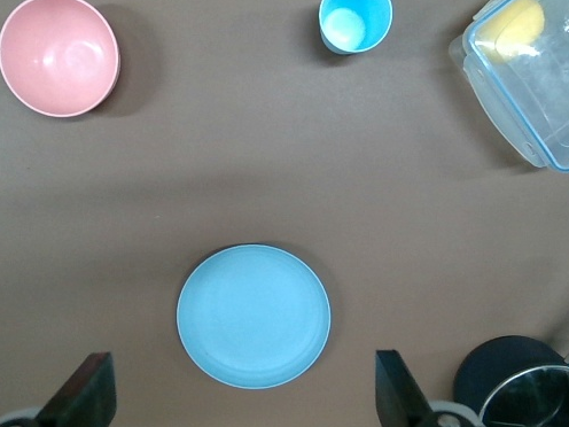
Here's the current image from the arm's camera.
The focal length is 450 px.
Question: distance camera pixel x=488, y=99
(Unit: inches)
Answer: 20.2

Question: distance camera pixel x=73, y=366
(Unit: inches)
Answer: 24.3

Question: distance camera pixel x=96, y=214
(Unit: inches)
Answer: 22.8

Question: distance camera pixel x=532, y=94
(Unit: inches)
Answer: 19.7

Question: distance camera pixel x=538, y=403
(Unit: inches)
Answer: 21.7

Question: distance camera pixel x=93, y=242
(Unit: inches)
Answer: 23.1

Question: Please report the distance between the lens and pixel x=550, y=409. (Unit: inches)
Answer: 21.8

